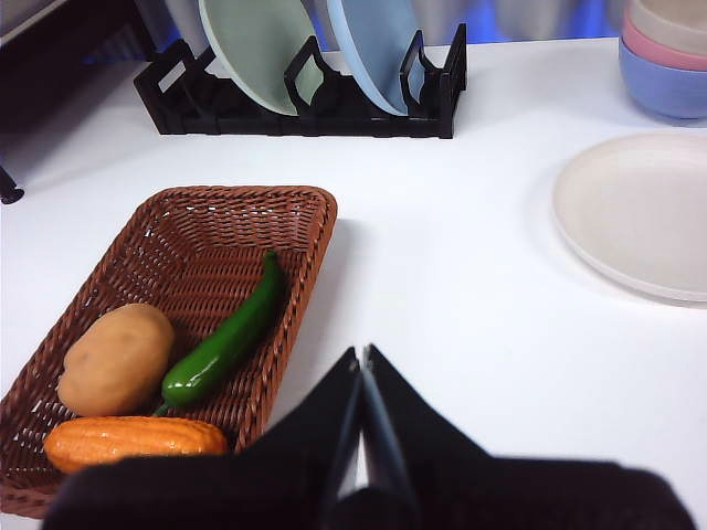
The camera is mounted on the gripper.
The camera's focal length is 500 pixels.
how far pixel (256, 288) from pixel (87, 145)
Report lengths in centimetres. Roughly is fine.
47 centimetres
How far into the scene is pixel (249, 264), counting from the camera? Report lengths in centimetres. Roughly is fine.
47 centimetres
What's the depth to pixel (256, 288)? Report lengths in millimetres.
414 millimetres
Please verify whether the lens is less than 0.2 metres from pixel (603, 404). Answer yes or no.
no
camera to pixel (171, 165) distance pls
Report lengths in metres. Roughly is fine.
0.64 metres
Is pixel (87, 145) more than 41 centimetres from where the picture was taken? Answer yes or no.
yes
